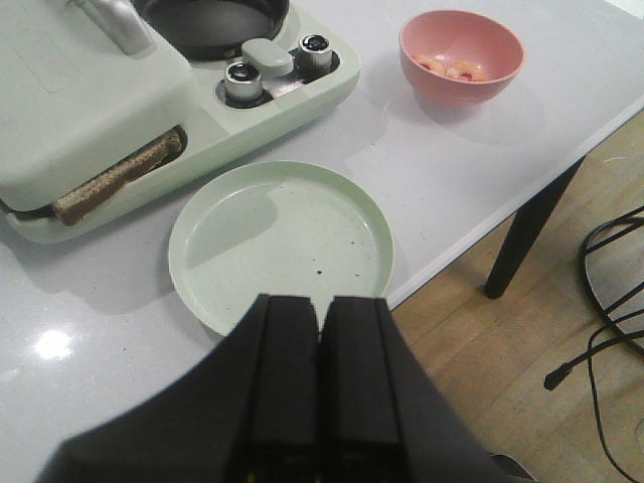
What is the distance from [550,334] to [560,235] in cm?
33.1

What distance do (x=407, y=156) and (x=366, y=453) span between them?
1.496 feet

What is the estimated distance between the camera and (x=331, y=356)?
9.2cm

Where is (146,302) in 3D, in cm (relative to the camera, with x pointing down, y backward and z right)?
(6.6, -39.3, -14.0)

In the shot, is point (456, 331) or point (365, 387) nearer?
point (365, 387)

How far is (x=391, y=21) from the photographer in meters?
0.66

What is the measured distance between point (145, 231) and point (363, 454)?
39.8 centimetres

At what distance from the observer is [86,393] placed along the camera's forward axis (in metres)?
0.35

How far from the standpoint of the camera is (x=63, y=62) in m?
0.38

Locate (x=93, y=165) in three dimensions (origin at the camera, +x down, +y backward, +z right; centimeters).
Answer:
(-3.9, -35.7, -16.5)

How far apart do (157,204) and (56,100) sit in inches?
4.88

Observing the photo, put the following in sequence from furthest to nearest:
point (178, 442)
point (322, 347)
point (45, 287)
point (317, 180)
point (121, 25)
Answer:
point (317, 180), point (45, 287), point (121, 25), point (322, 347), point (178, 442)

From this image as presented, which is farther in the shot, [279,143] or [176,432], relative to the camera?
[279,143]

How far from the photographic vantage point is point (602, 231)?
145.2cm

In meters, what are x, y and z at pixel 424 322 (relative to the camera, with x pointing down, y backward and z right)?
(0.262, -1.255, 0.257)

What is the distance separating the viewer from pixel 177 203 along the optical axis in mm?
453

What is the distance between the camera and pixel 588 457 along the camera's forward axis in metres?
1.09

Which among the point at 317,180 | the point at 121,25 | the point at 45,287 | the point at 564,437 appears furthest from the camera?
the point at 564,437

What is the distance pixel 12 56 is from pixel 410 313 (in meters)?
1.06

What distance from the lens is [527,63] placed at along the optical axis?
0.62 m

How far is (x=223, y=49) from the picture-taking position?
0.48 meters

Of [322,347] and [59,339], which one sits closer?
[322,347]

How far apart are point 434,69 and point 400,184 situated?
172 mm
